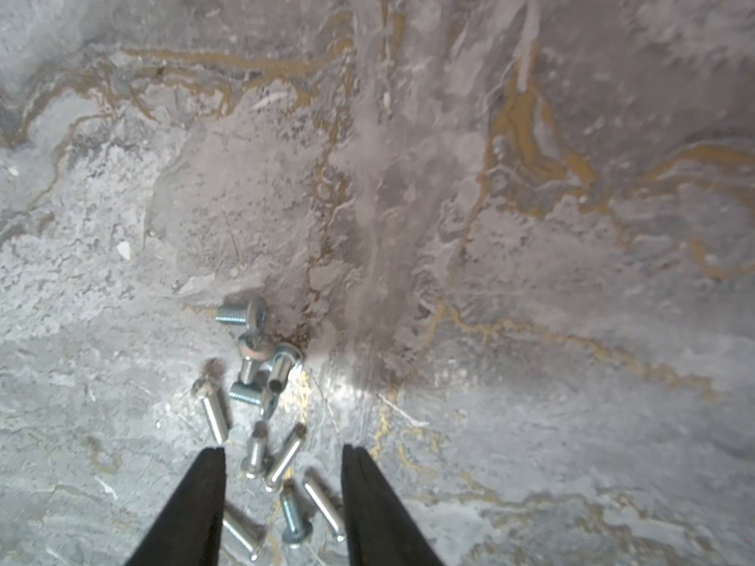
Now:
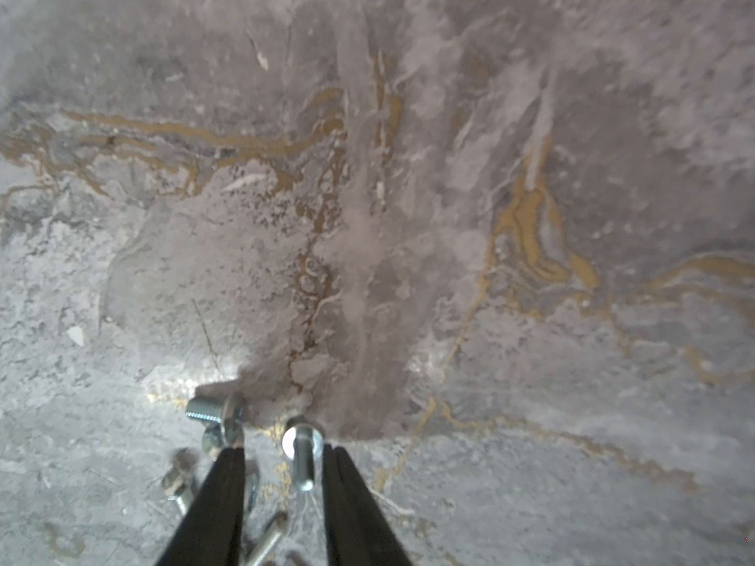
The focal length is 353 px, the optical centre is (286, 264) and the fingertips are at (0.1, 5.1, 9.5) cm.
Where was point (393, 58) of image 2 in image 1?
out of view
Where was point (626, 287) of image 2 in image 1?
[622, 181]
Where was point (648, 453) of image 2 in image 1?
[660, 357]
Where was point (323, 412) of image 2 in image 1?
[338, 319]
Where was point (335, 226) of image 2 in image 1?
[348, 136]
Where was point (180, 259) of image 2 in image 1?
[214, 174]
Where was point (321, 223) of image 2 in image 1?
[335, 134]
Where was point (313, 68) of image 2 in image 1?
out of view
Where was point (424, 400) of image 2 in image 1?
[433, 303]
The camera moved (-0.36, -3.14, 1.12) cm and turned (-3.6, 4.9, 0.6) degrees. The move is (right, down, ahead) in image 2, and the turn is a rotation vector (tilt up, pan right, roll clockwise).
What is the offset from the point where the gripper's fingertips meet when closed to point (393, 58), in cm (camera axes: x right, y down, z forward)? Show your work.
In image 1: out of view, so can't triangulate
Estimated depth ≈ 7.6 cm
Right of the camera ≈ 2.3 cm
Down from the camera ≈ -4.1 cm
From the fingertips = (right, down, depth) − fingertips = (2.3, -4.1, 7.6) − (0.1, 5.1, 9.5) = (2.2, -9.2, -1.9) cm
Would the fingertips close on that exact spot? no
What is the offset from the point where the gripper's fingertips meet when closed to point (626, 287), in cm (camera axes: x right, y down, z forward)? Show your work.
In image 1: (622, 181)
Lens distortion: small
Corrected for the turn = (622, 181) rotated by (3.6, -4.9, -0.6) degrees = (573, 161)
Disparity in y = 161 − 287 = -126 px
Pixels from centre = 161 − 264 = -103 px
Depth = (focal length × move down − pixels from centre × move ahead) / disparity = (353 × (-3.14) − (-103) × 1.12) / (-126) = (-1108.42 − (-115.36)) / (-126) = -993.06 / (-126) = 7.9 cm
Right of the camera = (x − centre x) × depth / focal length = (626 − 286) × 7.9 / 353 = 7.6 cm
Down from the camera = (y − centre y) × depth / focal length = (287 − 264) × 7.9 / 353 = 0.5 cm
From the fingertips = (right, down, depth) − fingertips = (7.6, 0.5, 7.9) − (0.1, 5.1, 9.5) = (7.5, -4.6, -1.6) cm
Would the fingertips close on that exact spot? no
